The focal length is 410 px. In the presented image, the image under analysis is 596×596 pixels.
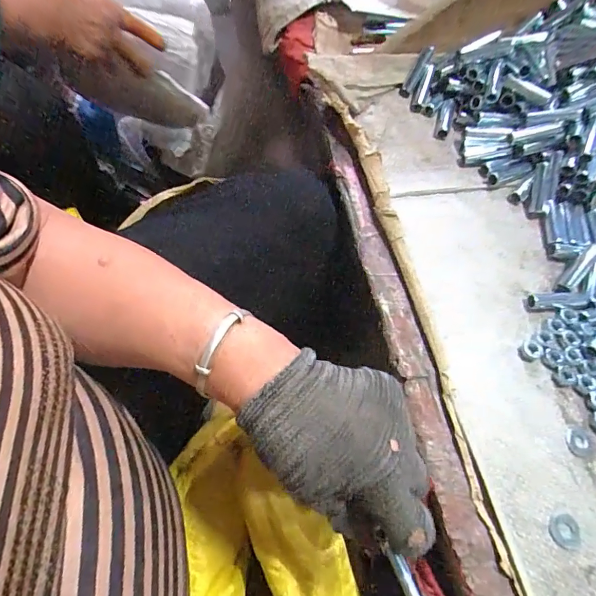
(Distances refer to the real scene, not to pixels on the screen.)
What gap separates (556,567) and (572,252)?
22.8cm

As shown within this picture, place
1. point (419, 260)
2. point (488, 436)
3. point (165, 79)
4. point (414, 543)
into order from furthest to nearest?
point (165, 79) → point (419, 260) → point (488, 436) → point (414, 543)

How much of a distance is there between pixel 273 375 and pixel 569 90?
35.5 centimetres

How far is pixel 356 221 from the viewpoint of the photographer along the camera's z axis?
359mm

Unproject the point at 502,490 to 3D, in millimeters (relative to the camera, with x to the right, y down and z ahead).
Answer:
(132, 124, 267)

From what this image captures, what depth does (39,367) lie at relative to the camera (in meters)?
0.196

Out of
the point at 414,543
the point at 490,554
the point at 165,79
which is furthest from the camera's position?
the point at 165,79

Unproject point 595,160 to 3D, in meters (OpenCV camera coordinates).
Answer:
(0.246, -0.113, 0.342)

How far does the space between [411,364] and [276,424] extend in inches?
4.81

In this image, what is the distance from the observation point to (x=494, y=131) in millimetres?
376

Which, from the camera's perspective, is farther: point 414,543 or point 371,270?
point 371,270

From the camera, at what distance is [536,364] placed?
305 millimetres

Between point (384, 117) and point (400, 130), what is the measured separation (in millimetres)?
20

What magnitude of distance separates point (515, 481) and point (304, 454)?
15.0 cm

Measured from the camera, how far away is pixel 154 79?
0.568 m

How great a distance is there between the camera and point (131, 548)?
251 millimetres

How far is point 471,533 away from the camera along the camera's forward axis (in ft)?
0.849

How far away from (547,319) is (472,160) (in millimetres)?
158

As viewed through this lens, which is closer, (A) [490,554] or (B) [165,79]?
(A) [490,554]

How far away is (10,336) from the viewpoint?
0.190 m

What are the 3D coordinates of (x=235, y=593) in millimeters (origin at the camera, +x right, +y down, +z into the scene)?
(-55, 259, 363)

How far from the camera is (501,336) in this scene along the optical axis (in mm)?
315

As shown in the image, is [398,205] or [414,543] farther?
[398,205]
